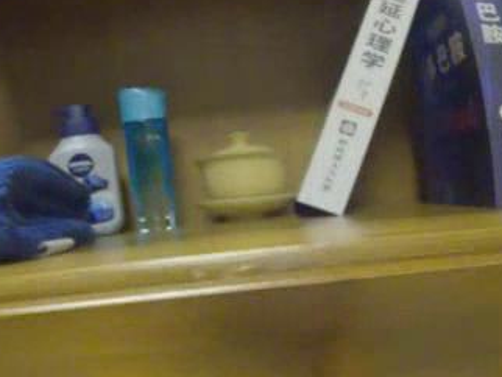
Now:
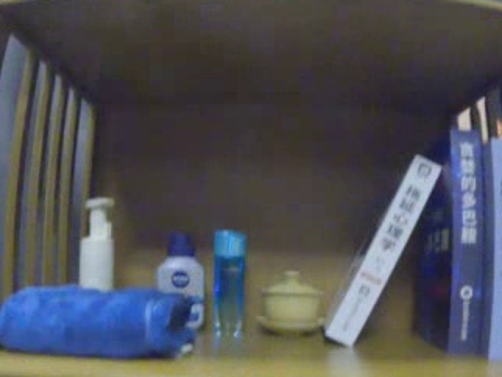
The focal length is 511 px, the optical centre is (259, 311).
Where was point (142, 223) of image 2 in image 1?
[33, 110]
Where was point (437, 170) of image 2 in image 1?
out of view
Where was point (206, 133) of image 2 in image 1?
out of view
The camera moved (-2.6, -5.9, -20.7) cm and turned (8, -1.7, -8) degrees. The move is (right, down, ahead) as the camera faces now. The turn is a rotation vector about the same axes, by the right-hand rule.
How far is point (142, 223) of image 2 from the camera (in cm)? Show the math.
In image 1: (33, 110)
Lens distortion: too large to triangulate
Depth ≈ 71.8 cm
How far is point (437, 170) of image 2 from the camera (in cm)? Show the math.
In image 1: out of view, so can't triangulate
Depth ≈ 53.4 cm
